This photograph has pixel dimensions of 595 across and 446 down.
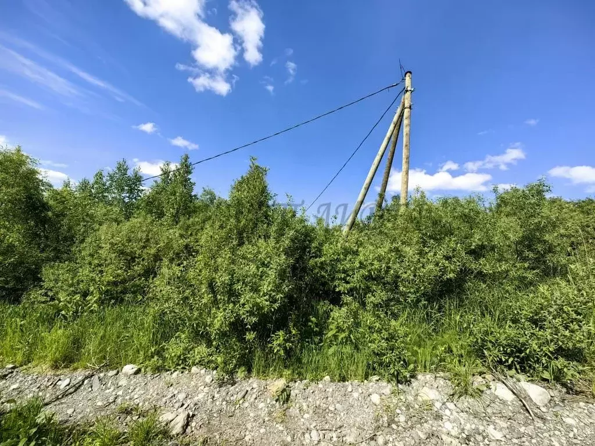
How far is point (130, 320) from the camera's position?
4.06 meters

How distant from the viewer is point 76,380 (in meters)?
3.20

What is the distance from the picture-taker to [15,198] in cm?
548

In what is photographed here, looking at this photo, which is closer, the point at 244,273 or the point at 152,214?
the point at 244,273

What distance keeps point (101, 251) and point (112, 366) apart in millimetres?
2412

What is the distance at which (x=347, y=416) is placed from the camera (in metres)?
2.53

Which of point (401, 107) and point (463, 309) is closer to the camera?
point (463, 309)

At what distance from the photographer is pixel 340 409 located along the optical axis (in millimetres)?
2611

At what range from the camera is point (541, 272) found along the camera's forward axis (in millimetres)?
4527

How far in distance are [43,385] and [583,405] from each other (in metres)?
5.64

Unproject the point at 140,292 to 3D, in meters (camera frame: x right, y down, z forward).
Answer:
(-2.88, 1.27, 4.88)

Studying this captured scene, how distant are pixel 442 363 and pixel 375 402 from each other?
94 cm

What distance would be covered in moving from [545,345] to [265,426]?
9.41 feet

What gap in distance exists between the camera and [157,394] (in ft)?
9.54

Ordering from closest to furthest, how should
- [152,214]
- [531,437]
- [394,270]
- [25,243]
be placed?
[531,437] → [394,270] → [25,243] → [152,214]

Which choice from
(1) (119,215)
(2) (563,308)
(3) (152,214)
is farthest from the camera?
(3) (152,214)

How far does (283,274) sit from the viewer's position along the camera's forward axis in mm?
3529

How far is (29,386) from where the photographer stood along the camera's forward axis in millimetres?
3107

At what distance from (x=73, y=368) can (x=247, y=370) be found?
2321 millimetres

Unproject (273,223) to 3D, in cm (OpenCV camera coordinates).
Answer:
(-39, 1, 441)

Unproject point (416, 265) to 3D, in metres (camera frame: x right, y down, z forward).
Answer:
(1.66, 0.59, 3.71)

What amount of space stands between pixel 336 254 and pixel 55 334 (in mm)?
4195

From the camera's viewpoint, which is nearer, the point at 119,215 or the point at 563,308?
the point at 563,308
